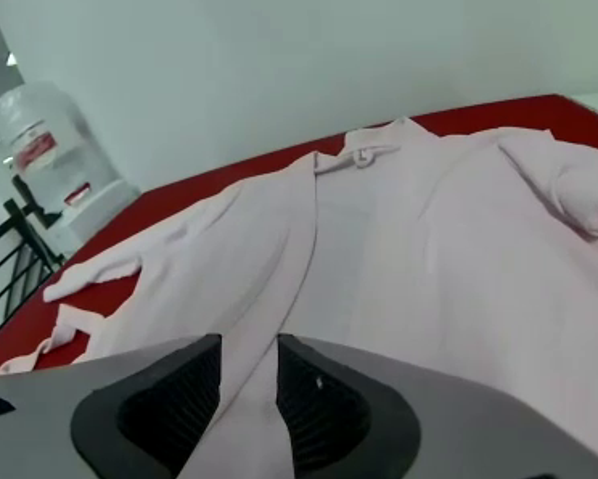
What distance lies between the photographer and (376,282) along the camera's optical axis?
0.178 metres

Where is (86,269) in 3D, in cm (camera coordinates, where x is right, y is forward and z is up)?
(-39.7, 34.8, -6.6)

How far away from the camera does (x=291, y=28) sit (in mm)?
377

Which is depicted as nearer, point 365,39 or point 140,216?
point 365,39

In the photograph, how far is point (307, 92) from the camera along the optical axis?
45.9 centimetres

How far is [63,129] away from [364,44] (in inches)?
34.60

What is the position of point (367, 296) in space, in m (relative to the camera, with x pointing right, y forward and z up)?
(0.048, 0.172, -0.040)

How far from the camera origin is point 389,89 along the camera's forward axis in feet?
1.399

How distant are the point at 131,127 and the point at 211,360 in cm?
78.0

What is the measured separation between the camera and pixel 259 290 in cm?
20.3

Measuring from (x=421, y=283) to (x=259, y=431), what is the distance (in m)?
0.138

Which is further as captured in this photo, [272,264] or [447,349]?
[272,264]

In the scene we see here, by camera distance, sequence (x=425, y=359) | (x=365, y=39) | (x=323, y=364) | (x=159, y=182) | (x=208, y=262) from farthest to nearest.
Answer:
(x=159, y=182)
(x=365, y=39)
(x=208, y=262)
(x=425, y=359)
(x=323, y=364)

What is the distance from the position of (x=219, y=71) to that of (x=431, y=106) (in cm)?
45.5

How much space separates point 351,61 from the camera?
406mm

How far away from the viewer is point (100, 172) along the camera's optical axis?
63.9cm

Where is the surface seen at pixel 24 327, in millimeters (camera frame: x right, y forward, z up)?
(-517, 276, -192)

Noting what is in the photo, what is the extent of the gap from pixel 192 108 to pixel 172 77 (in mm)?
94

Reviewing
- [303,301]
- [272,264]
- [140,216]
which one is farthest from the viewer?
[140,216]

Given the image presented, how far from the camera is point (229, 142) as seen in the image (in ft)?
1.850

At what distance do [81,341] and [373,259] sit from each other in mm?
351

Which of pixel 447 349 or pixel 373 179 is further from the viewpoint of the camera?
pixel 373 179

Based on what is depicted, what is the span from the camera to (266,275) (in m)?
0.215
